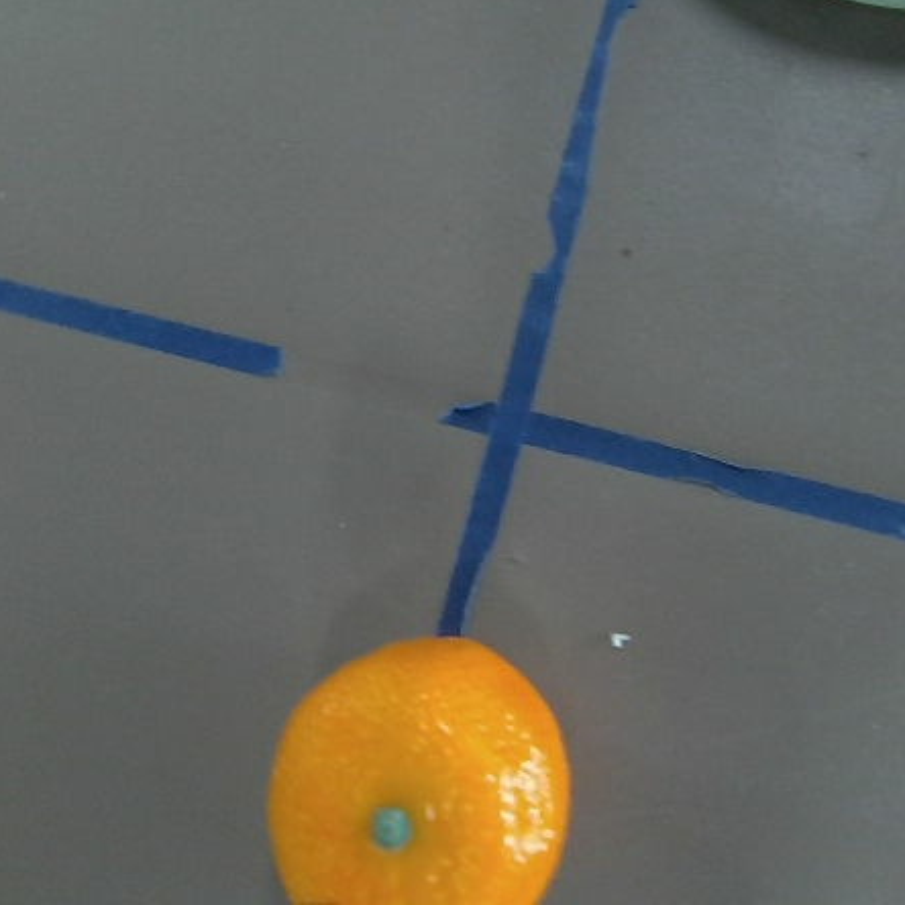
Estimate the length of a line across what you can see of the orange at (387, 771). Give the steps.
Actual size ~ 7.0 cm
Endpoints: (274, 771), (567, 771)
Size in the image = 567 - 274 = 293 px
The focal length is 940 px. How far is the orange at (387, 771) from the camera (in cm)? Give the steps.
Depth = focal length * actual size / size in the image = 940 * 7.0 / 293 = 22.5 cm
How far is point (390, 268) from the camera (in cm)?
28.5
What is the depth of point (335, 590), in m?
0.274
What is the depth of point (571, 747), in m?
0.261
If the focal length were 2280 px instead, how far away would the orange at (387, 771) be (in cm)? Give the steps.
Depth = focal length * actual size / size in the image = 2280 * 7.0 / 293 = 54.5 cm
